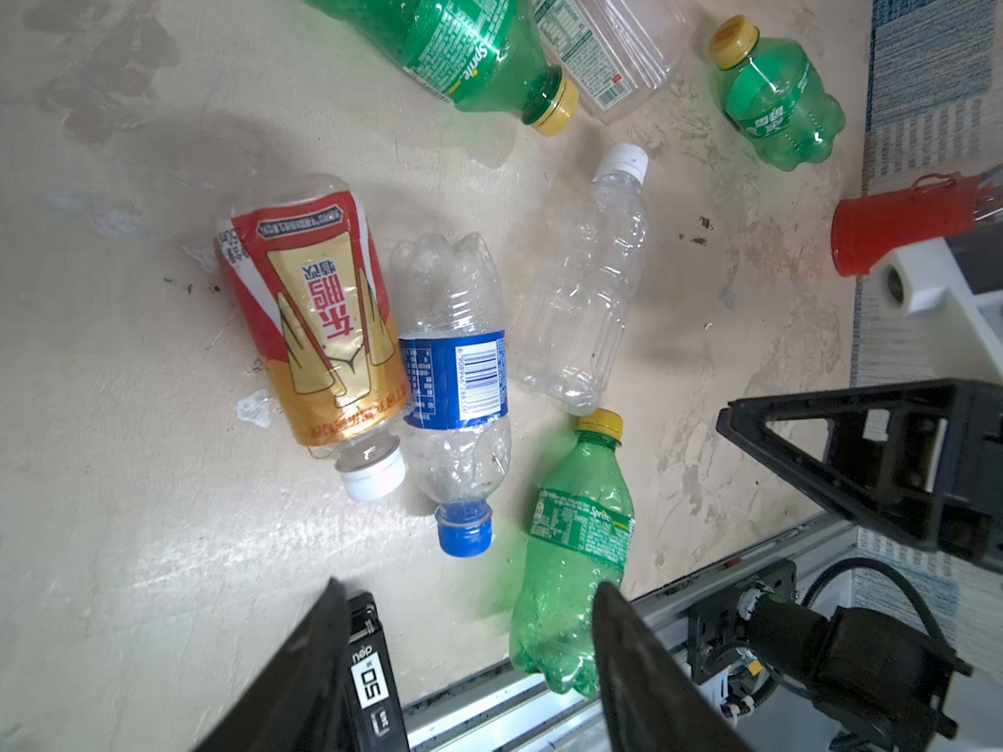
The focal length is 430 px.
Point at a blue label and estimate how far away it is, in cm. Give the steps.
Pixel: (457, 368)
Edges: (452, 338), (459, 428)
Span in pixels = √((459 − 452)² + (428 − 338)²) = 90 px
Real span ≈ 4.0 cm
Depth = focal length × real span ÷ span in pixels = 430 × 4.0 ÷ 90 = 19.1 cm
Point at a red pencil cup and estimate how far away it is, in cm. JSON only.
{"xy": [877, 222], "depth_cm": 49.0}
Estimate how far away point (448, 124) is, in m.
0.25
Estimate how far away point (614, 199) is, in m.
0.26
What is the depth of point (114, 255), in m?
0.18
